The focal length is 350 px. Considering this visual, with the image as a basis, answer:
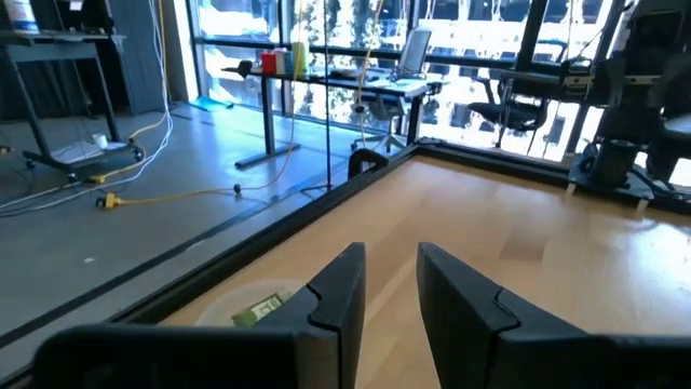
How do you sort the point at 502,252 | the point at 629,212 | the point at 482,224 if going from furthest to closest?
1. the point at 629,212
2. the point at 482,224
3. the point at 502,252

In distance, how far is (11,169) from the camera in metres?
2.623

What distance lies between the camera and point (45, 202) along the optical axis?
2.222 metres

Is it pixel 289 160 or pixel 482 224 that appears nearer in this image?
pixel 482 224

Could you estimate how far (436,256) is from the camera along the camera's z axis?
9.3cm

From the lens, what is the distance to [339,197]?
1.849 feet

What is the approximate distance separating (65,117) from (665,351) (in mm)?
4464

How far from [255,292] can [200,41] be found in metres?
4.836

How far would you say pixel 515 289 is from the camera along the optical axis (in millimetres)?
389

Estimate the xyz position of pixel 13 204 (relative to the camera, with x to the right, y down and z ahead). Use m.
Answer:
(-2.094, 0.043, 2.160)

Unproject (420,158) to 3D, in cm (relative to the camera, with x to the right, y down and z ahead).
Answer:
(15.9, -8.8, 77.7)

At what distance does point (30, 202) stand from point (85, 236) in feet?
2.176

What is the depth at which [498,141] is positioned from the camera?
2.919 metres

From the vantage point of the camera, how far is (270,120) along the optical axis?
3040 mm

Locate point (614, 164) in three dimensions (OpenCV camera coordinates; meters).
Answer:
(0.463, -0.057, 0.601)

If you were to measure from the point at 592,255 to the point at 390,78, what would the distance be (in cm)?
209.5

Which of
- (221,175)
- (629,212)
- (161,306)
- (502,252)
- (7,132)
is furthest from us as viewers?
(7,132)

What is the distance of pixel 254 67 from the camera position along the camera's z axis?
2.508 meters

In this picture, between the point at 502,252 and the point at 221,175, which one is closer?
the point at 502,252

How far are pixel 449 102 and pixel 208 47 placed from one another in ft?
10.016

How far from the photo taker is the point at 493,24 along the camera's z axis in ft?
9.557

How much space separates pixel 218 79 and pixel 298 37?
1.514m

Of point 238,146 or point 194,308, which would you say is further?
point 238,146
